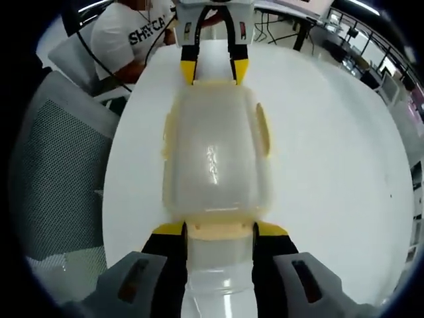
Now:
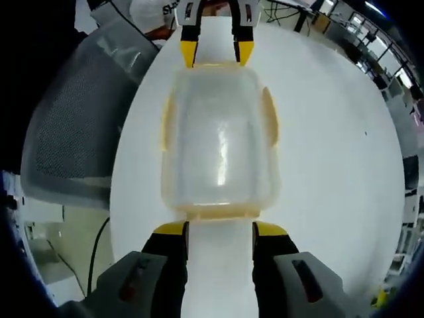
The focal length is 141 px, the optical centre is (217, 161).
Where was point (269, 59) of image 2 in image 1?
[300, 131]
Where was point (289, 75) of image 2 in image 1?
[330, 163]
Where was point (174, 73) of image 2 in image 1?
[145, 200]
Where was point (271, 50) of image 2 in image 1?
[297, 104]
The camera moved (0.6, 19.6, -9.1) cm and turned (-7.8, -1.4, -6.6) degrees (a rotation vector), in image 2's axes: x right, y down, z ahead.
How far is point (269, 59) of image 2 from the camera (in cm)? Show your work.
Same point in image 1: (300, 131)
Lens distortion: too large to triangulate
Estimated depth: about 25.9 cm
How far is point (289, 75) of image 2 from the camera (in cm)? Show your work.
Same point in image 1: (330, 163)
Lens distortion: too large to triangulate
Estimated depth: about 24.7 cm
